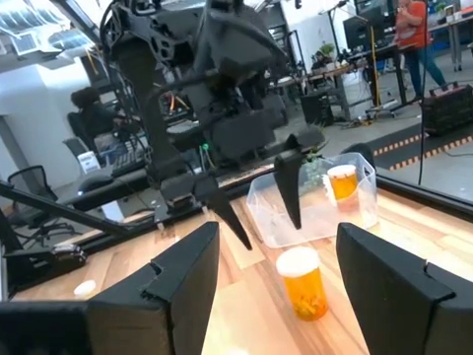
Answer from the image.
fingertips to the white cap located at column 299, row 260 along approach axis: 19.5 cm
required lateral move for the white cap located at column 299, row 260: right
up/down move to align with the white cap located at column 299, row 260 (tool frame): down: 14.8 cm
